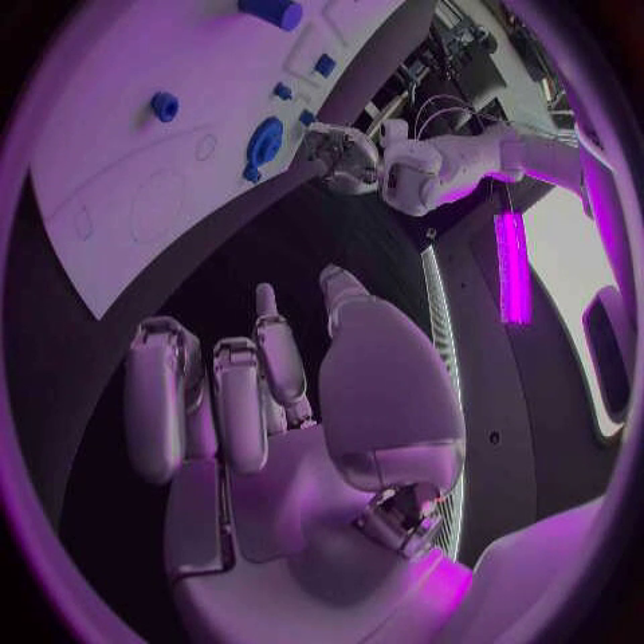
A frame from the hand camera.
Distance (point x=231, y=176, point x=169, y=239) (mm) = 103
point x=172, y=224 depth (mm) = 148
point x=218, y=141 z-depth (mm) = 131
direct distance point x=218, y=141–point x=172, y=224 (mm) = 86
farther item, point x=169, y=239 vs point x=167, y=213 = point x=169, y=239
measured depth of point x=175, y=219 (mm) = 148
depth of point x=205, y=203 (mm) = 183
